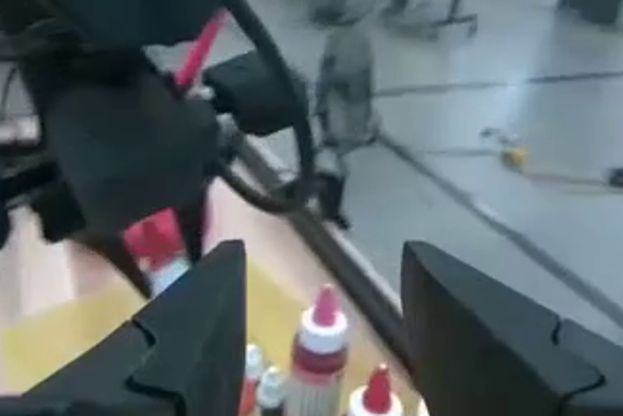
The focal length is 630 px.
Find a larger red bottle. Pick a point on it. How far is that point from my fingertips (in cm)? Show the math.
Where the fingertips would meet: pixel (325, 263), depth ≈ 10.9 cm
Larger red bottle: pixel (321, 344), depth ≈ 37.3 cm
Forward = object depth - fingertip depth = 37.3 - 10.9 = 26.4 cm
Right of the fingertips ≈ 2.3 cm
Down from the fingertips ≈ 9.3 cm
Distance = √(forward² + right² + down²) = √(26.4² + 2.3² + 9.3²) = 28.1 cm
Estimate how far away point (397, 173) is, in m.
2.765
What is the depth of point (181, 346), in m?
0.069
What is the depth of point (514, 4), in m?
5.306
